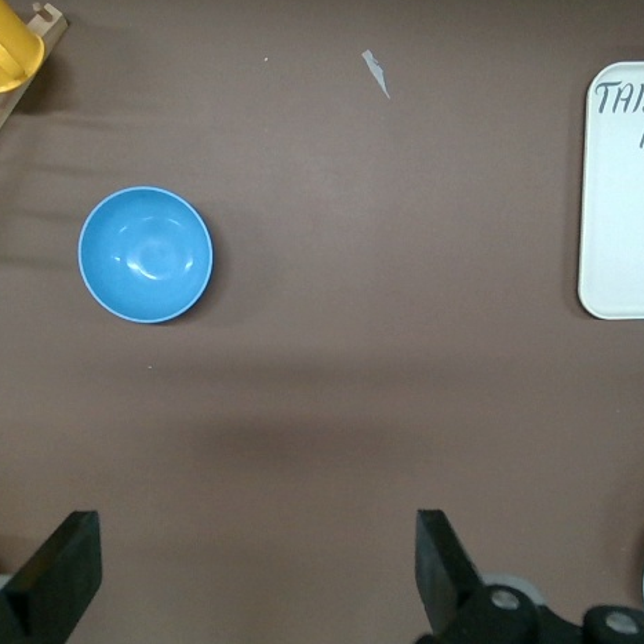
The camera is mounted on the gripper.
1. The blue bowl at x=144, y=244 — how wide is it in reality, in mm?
Approx. 132 millimeters
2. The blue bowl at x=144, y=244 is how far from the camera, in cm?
Approx. 56.9 centimeters
